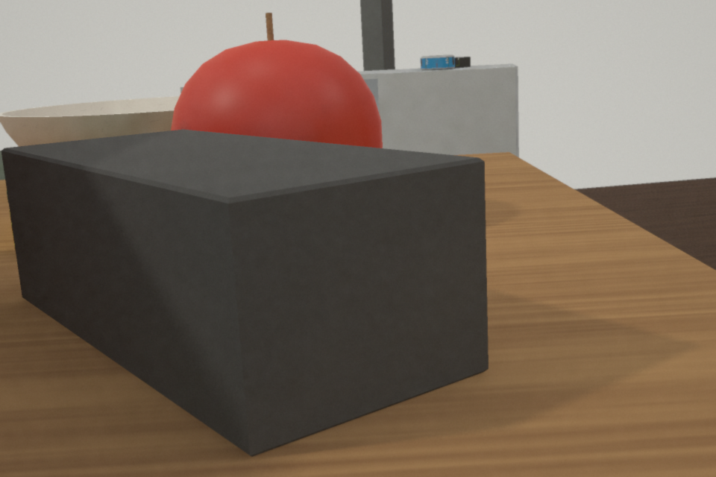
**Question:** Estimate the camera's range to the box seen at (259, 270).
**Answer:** 14.4 cm.

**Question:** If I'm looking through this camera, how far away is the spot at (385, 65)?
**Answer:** 314.0 cm.

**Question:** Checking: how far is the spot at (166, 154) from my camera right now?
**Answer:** 20.9 cm.

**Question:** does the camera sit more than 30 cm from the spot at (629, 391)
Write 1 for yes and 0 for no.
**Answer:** 0

